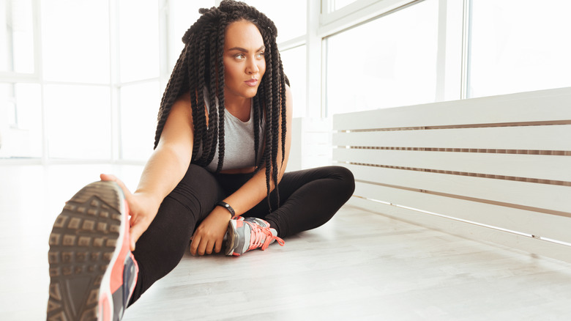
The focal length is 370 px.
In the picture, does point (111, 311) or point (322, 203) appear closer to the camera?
point (111, 311)

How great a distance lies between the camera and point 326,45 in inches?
114

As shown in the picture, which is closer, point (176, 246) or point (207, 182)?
point (176, 246)

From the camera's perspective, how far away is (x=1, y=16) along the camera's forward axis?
492cm

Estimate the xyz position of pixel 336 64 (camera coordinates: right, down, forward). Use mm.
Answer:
(395, -747, 2832)

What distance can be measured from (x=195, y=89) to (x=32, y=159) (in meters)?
5.23

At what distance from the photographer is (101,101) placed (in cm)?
548

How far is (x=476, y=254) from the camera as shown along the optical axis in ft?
3.74

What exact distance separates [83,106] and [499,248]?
18.7 feet

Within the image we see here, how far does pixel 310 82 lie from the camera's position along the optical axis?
114 inches

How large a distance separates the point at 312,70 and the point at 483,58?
142cm

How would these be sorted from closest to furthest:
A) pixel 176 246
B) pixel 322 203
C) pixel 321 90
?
pixel 176 246
pixel 322 203
pixel 321 90

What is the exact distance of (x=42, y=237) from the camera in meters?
1.30

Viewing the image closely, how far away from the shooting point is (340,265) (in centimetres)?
101

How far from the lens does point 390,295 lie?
0.81 meters

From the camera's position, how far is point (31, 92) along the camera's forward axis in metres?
5.06

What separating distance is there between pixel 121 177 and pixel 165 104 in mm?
2651

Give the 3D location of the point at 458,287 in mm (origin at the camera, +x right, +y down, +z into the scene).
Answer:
(407, 299, 858)

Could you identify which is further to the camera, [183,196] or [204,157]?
[204,157]

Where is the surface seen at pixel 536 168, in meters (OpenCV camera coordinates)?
(0.78, 0.03, 1.13)

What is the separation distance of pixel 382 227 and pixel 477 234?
0.34 meters

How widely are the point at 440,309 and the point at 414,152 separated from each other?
95cm

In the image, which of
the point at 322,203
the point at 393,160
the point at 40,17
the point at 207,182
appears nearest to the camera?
the point at 207,182
